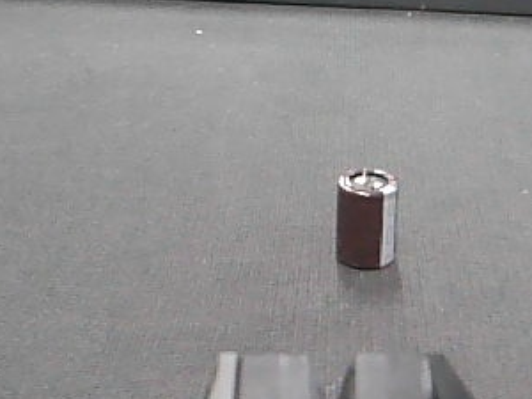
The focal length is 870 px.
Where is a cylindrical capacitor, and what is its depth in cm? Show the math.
Position in the image: (367, 220)
Edges: (364, 268), (368, 169)
Apparent size = sqrt((368 - 364)^2 + (268 - 169)^2) = 99 px
True size ≈ 4.9 cm
Depth = focal length * true size / apparent size = 870 * 4.9 / 99 = 43.1 cm
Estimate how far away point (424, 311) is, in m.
0.409
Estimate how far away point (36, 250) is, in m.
0.445
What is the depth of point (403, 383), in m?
0.105
